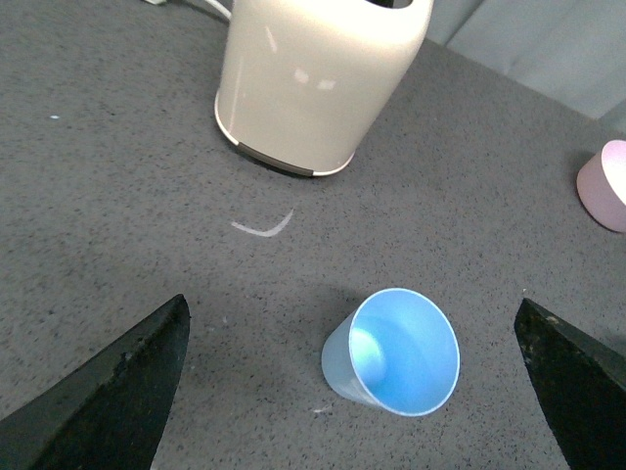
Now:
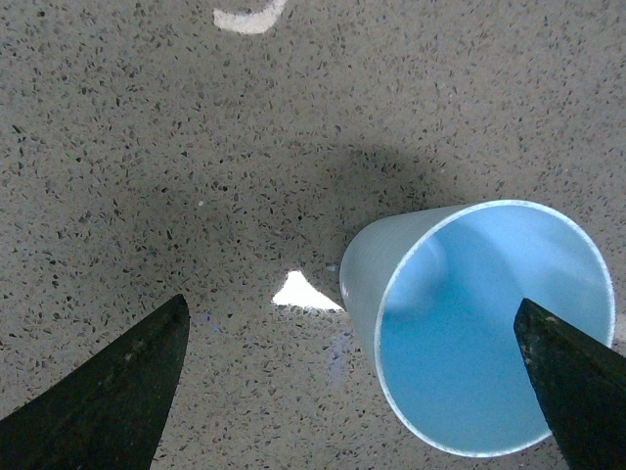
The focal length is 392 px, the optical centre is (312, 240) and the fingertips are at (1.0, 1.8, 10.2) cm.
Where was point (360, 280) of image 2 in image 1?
[334, 353]
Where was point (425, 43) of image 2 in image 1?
[368, 241]
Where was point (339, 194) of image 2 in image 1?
[323, 310]
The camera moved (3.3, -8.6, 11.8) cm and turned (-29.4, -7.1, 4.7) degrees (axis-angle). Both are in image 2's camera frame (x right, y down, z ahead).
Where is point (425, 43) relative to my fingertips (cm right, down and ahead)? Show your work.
In image 1: (368, 241)
Lens distortion: small
With the camera's turn undone = (368, 241) rotated by (29.4, 7.1, -4.7) degrees = (423, 9)
Shift in y = 9 - 43 = -34 px
Pixels from centre = 9 - 240 = -231 px
Depth = (focal length × move down - pixels from centre × move ahead) / shift = (392 × (-8.6) - (-231) × 11.8) / (-34) = (-3371.2 - (-2725.8)) / (-34) = -645.4 / (-34) = 19.0 cm
Right of the camera ≈ 5.6 cm
Down from the camera ≈ -9.7 cm
Offset = (right, down, depth) - fingertips = (5.6, -9.7, 19.0) - (1.0, 1.8, 10.2) = (4.6, -11.5, 8.8) cm
If I closed now, would that point be between the fingertips? no
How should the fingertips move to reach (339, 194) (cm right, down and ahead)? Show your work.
In image 1: (323, 310)
Lens distortion: small
With the camera's turn undone = (323, 310) rotated by (29.4, 7.1, -4.7) degrees = (372, 99)
Shift in y = 99 - 194 = -95 px
Pixels from centre = 99 - 240 = -141 px
Depth = (focal length × move down - pixels from centre × move ahead) / shift = (392 × (-8.6) - (-141) × 11.8) / (-95) = (-3371.2 - (-1663.8)) / (-95) = -1707.4 / (-95) = 18.0 cm
Right of the camera = (x - centre x) × depth / focal length = (339 - 312) × 18.0 / 392 = 1.2 cm
Down from the camera = (y - centre y) × depth / focal length = (194 - 240) × 18.0 / 392 = -2.1 cm
Offset = (right, down, depth) - fingertips = (1.2, -2.1, 18.0) - (1.0, 1.8, 10.2) = (0.2, -3.9, 7.8) cm
If I closed now, would that point be between the fingertips? no
